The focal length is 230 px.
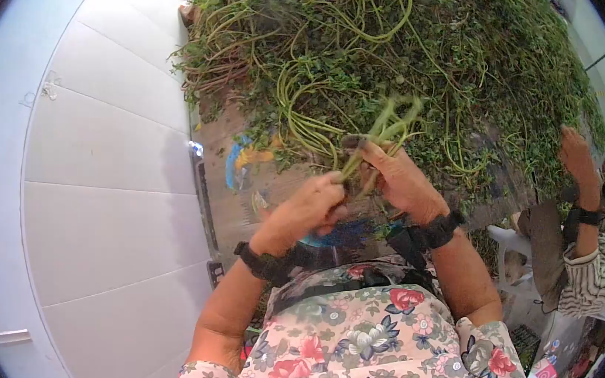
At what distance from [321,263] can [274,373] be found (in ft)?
0.767

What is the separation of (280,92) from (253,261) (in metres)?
0.295

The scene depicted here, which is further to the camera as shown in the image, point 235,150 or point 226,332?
point 235,150

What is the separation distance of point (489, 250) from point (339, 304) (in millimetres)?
1168

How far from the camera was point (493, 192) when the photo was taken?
1.054ft

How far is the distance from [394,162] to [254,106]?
30.4cm

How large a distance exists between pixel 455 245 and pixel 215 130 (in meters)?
0.483

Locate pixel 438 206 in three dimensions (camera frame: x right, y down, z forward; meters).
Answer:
(0.168, 0.021, 0.245)

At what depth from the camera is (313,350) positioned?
0.610 feet

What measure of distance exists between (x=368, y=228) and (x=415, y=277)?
11.9 cm

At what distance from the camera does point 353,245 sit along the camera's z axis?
0.377 meters

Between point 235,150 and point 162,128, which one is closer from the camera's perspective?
point 235,150

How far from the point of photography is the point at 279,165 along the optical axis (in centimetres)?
41.2

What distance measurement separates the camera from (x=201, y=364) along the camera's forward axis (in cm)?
18.5

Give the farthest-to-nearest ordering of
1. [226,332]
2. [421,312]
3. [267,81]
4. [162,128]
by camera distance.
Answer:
[162,128], [267,81], [226,332], [421,312]

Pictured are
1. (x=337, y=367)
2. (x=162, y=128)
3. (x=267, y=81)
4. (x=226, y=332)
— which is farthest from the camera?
(x=162, y=128)

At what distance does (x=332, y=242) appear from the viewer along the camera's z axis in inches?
15.11

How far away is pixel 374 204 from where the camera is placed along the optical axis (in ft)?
1.215

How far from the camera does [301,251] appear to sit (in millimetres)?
397

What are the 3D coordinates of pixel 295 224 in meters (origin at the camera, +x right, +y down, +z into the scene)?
(-0.008, 0.041, 0.262)

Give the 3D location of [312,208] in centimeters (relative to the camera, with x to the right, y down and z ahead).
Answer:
(1.1, 2.2, 26.2)

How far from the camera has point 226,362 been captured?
0.211 m

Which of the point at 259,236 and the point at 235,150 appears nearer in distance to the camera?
the point at 259,236
